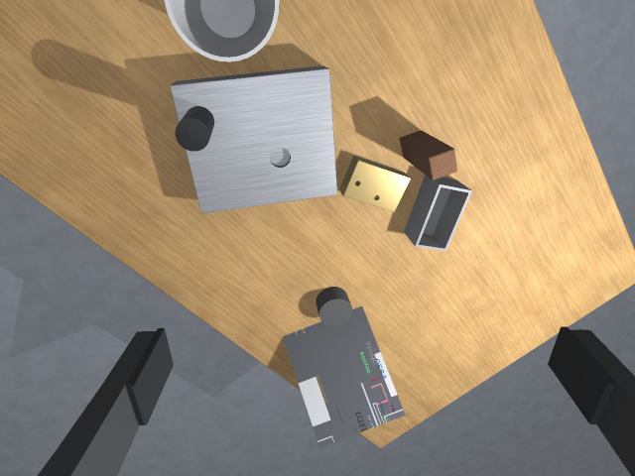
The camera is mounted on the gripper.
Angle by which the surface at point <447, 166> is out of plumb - 90°
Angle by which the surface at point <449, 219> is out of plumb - 0°
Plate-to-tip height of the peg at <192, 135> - 6 cm
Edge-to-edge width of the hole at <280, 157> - 2 cm
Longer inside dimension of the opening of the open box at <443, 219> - 7 cm
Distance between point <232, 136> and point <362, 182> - 15 cm
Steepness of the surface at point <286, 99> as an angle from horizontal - 0°
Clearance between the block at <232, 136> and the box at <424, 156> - 8 cm
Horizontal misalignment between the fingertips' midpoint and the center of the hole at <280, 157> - 4 cm
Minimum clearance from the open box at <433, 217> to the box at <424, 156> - 3 cm
